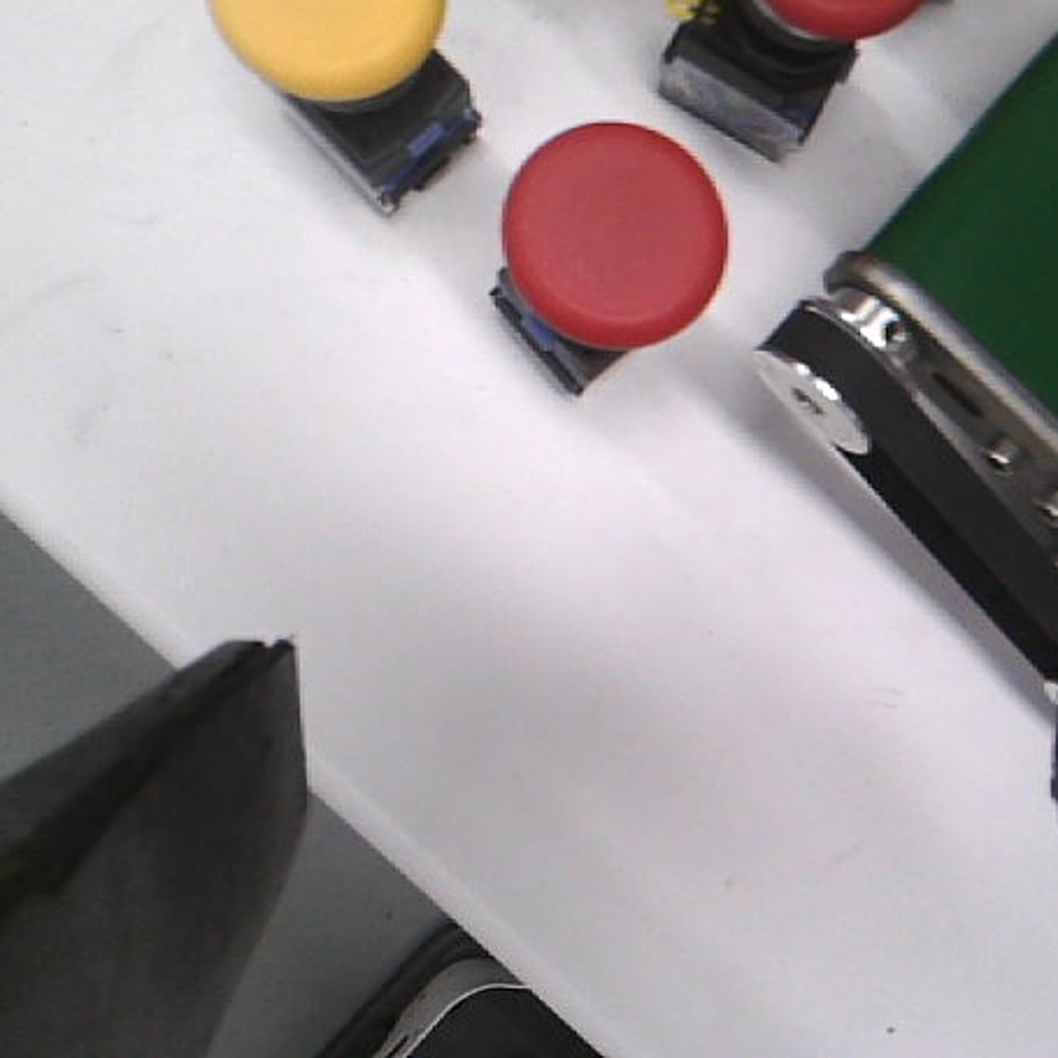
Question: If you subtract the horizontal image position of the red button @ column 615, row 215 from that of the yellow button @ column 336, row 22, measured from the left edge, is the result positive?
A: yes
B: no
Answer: B

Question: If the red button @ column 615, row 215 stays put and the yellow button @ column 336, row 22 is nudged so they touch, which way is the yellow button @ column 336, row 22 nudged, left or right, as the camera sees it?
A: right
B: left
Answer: A

